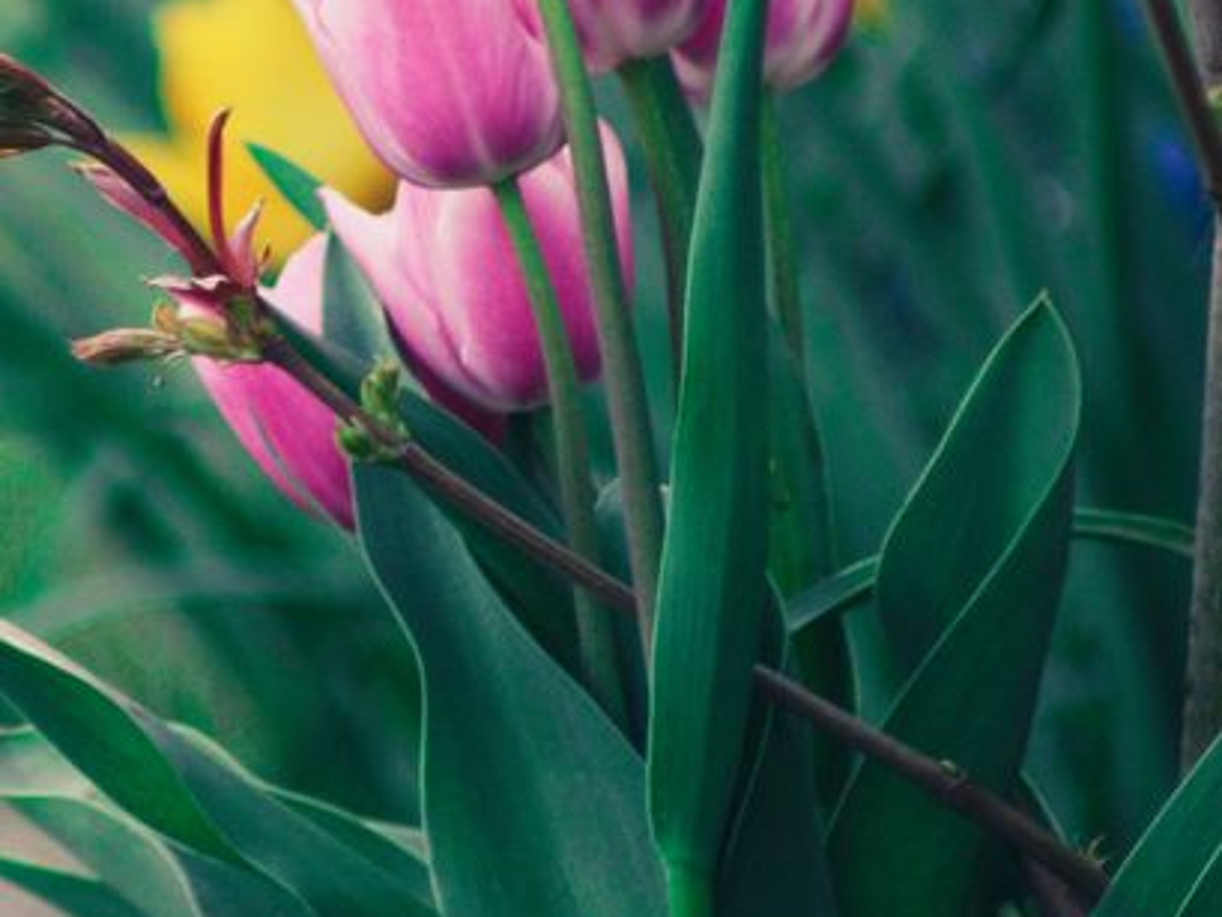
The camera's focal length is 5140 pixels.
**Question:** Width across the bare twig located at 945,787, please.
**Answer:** 0.5 cm

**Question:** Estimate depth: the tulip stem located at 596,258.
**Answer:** 67.8 cm

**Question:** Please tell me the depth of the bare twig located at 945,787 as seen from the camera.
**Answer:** 68.2 cm

